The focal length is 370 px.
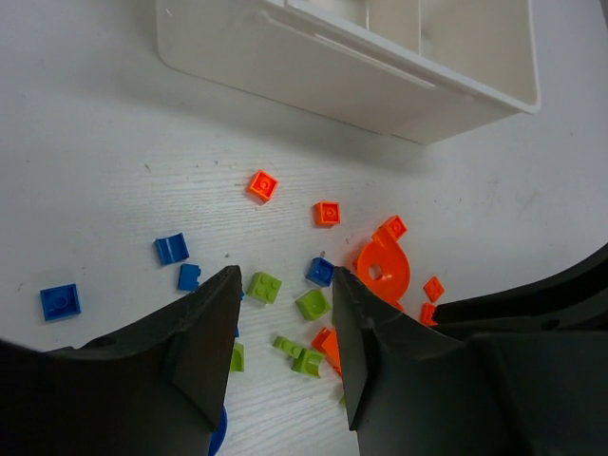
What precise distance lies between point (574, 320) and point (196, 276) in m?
0.20

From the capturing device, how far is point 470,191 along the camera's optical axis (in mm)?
357

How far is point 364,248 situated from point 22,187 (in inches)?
8.25

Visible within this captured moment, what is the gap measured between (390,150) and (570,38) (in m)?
0.39

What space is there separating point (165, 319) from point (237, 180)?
17.3 centimetres

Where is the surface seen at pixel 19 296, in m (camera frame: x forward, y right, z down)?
(0.188, -0.147, 0.032)

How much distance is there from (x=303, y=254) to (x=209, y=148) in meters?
0.10

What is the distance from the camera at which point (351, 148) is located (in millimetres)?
301

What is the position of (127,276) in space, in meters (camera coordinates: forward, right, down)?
(0.212, -0.102, 0.025)

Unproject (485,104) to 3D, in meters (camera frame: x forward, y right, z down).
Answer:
(0.250, 0.122, -0.087)

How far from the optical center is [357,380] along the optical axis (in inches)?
3.27

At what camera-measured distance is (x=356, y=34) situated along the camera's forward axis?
19.5 centimetres

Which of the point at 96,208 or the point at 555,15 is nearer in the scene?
the point at 96,208

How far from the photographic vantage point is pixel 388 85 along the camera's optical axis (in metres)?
0.24

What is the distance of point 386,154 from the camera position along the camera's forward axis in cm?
31.6

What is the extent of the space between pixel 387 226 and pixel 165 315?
0.706ft

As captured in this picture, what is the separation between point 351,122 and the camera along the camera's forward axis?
29.6 cm

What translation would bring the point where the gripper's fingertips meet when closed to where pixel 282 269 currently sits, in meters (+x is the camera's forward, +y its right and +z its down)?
(0.107, -0.010, 0.008)

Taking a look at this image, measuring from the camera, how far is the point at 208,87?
254mm

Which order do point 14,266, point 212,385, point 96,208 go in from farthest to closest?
point 96,208
point 14,266
point 212,385

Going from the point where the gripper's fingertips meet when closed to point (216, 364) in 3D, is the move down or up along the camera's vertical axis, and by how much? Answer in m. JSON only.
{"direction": "down", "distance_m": 0.020}

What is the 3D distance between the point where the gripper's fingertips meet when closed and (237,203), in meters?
0.11

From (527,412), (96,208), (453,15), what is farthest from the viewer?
(453,15)

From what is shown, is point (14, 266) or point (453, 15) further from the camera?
point (453, 15)

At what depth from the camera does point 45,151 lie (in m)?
0.20

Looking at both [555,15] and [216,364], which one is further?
[555,15]

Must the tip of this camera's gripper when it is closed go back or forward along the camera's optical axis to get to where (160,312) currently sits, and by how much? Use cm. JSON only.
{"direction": "back", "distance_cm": 5.4}
